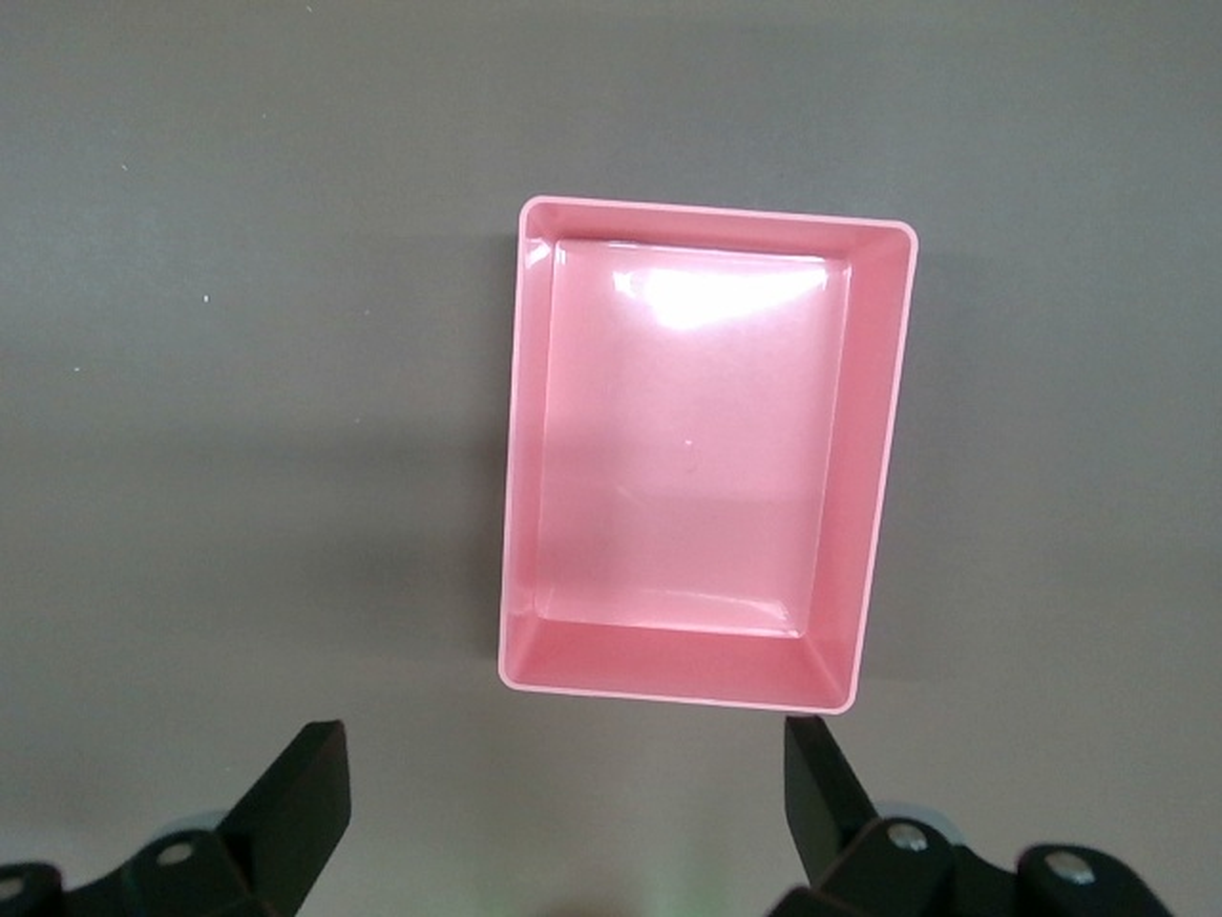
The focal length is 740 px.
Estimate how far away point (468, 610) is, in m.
0.596
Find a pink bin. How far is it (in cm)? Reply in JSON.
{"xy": [707, 354], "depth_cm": 55.3}
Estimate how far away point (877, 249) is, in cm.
48.4
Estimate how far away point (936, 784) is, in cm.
61.0
